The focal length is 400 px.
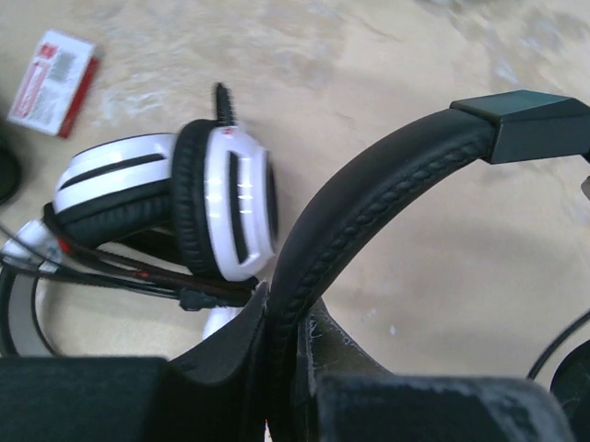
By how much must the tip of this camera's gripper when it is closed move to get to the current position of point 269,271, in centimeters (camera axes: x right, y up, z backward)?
(-1.9, -1.2, -15.9)

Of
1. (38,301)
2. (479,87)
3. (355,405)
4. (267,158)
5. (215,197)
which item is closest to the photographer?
(355,405)

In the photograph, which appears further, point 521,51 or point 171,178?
point 521,51

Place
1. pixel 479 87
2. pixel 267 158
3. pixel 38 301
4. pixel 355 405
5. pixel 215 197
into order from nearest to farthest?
pixel 355 405 < pixel 215 197 < pixel 267 158 < pixel 38 301 < pixel 479 87

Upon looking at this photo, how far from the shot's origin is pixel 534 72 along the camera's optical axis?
326 millimetres

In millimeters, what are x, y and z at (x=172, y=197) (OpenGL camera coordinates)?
(-64, 12, -212)

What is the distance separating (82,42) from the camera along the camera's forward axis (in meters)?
0.306

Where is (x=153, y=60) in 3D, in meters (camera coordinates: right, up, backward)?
(-0.113, 0.128, -0.321)

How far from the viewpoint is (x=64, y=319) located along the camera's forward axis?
0.992ft

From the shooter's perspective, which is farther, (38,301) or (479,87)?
(479,87)

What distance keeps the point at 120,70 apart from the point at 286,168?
0.501 feet

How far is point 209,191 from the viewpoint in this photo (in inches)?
8.31

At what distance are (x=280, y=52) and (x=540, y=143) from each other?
274mm

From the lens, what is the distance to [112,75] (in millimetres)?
319

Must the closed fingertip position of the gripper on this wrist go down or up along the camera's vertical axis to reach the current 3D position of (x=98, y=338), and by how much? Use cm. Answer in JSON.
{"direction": "down", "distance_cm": 6.2}

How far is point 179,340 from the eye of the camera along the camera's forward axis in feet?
0.993

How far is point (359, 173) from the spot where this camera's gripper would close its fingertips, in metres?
0.072

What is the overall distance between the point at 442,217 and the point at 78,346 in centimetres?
29.7

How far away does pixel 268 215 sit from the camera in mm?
229

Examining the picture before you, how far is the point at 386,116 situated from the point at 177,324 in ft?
0.763

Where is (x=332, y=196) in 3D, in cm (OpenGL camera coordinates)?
(0.9, 0.6, -9.1)

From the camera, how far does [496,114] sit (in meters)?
0.083

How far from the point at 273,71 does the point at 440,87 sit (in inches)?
5.45

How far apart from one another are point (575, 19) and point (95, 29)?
40.4cm

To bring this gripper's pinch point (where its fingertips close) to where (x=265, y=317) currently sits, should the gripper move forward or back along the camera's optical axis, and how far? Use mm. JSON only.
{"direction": "back", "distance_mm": 42}

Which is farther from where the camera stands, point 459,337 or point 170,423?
point 459,337

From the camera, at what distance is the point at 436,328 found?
0.307 metres
